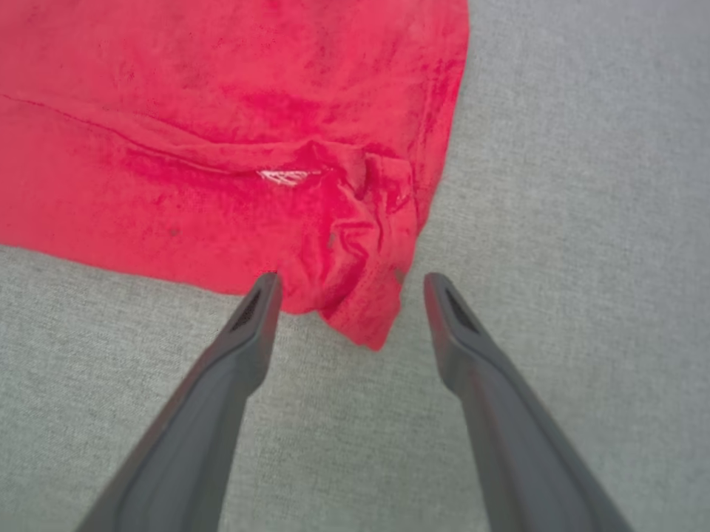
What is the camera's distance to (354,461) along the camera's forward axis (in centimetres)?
16.1

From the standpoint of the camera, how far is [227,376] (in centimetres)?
7.4

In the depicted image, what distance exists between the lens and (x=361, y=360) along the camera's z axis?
0.544 feet

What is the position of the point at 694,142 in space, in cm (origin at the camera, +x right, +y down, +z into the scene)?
(20.2, -7.4, 21.2)

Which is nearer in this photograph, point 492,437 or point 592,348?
point 492,437

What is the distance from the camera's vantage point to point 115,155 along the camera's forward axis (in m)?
0.163

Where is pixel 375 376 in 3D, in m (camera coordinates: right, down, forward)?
(0.009, 0.050, 0.166)

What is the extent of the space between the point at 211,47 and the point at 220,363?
0.177 m

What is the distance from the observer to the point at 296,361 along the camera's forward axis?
0.163 meters

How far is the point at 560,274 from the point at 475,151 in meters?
0.076

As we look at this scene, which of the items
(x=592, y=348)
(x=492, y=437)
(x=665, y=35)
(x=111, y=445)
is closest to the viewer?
(x=492, y=437)

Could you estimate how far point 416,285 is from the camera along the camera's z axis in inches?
6.78

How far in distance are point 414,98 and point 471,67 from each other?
47mm

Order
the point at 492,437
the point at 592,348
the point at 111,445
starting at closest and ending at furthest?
the point at 492,437 → the point at 111,445 → the point at 592,348

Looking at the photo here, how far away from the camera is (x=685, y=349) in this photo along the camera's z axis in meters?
0.184

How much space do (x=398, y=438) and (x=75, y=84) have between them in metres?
0.232

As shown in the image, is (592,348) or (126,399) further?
(592,348)

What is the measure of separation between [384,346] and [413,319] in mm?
19

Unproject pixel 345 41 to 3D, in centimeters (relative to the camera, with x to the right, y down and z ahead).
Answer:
(-0.5, -11.8, 18.8)

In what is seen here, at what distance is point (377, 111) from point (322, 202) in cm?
5.7

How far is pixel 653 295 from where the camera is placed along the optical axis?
0.187 metres

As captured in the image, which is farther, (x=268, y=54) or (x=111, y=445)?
(x=268, y=54)

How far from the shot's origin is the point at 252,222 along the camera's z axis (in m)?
0.164
